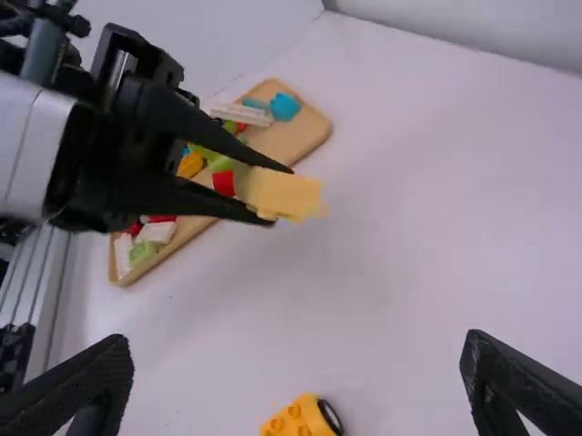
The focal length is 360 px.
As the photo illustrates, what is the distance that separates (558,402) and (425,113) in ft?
1.330

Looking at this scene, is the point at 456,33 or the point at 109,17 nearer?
the point at 456,33

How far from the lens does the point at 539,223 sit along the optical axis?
0.275 m

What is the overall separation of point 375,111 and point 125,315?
16.34 inches

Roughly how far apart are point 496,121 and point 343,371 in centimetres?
28.6

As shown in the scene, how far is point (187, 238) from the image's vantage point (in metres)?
0.481

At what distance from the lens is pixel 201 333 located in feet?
1.224

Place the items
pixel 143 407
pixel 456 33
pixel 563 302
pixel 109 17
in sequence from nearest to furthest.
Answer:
pixel 563 302
pixel 143 407
pixel 456 33
pixel 109 17

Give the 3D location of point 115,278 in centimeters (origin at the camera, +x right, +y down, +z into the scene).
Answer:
(-24.9, 7.9, 49.9)

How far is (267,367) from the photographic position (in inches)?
12.30

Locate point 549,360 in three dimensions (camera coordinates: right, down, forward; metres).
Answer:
(0.161, 0.086, 0.221)

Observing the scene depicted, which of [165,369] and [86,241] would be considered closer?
[165,369]

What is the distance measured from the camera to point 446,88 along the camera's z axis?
42.4 cm

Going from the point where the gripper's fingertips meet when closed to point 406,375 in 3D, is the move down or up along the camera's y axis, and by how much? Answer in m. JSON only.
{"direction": "down", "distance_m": 0.076}

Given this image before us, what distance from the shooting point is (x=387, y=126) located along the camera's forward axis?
433 mm

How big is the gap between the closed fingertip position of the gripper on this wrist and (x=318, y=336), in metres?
0.223

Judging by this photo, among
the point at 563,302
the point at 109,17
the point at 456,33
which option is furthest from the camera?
the point at 109,17

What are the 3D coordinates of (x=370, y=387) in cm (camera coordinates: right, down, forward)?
(5.8, 12.2, 26.2)

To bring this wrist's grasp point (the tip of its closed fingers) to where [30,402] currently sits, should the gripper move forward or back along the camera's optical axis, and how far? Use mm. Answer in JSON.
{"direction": "back", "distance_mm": 34}

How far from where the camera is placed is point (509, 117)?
35.3 centimetres

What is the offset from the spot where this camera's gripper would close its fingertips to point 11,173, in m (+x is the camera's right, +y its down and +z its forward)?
(-0.097, -0.052, 0.026)

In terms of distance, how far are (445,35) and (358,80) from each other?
0.460ft

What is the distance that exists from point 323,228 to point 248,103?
31.7cm

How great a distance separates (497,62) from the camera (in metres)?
0.410

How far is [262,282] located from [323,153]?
0.190 meters

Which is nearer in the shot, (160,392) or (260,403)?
(260,403)

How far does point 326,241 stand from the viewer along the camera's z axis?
37.0 cm
